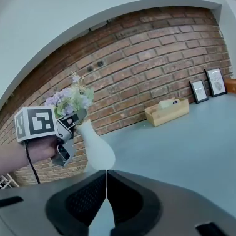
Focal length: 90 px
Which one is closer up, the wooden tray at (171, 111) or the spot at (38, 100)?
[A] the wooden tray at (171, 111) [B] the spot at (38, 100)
[A]
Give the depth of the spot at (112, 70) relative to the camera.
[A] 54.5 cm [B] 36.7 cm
[A]
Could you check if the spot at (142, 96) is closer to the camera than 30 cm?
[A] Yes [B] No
[B]
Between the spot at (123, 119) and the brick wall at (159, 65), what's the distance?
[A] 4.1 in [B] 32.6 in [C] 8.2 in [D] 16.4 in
[D]
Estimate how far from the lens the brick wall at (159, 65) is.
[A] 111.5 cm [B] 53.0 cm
[B]
